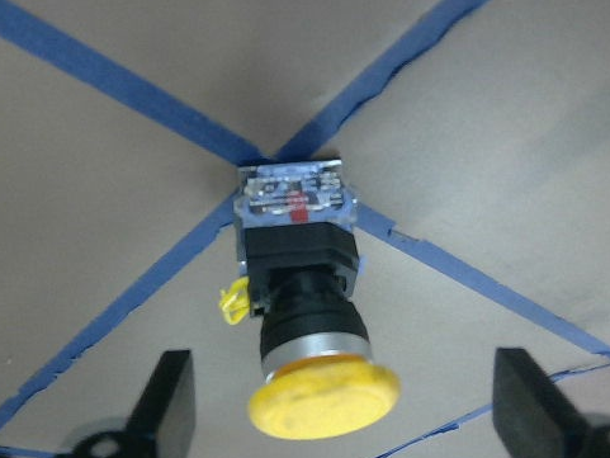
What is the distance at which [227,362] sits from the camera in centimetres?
28.1

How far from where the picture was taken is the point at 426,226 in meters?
0.223

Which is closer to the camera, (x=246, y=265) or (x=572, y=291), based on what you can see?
(x=246, y=265)

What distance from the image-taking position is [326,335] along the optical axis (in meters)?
0.140

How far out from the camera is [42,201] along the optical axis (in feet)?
0.608

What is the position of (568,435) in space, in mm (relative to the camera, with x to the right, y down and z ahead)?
(48, 38, 109)

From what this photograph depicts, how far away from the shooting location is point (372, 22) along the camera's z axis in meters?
0.153

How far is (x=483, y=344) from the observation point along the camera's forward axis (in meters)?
0.304

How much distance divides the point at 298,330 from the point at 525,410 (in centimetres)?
5.3

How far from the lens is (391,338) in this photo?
28.5 cm

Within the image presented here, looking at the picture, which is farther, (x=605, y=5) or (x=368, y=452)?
(x=368, y=452)

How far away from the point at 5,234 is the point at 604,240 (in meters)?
0.228

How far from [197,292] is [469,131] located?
119 mm

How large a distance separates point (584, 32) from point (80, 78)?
138mm

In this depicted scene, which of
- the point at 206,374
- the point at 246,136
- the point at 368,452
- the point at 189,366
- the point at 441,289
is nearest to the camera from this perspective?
the point at 189,366

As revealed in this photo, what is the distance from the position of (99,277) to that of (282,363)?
106 millimetres

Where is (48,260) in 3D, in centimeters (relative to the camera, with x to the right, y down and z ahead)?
(-9.0, 1.1, 20.7)

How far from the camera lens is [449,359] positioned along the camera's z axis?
1.021 feet

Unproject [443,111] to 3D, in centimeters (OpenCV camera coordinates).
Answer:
(4.2, -3.6, 18.0)

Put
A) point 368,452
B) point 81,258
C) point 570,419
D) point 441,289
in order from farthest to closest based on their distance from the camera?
point 368,452
point 441,289
point 81,258
point 570,419

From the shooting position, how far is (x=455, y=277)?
252 millimetres

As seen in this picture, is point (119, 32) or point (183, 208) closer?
point (119, 32)

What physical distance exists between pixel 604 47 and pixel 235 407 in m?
0.245
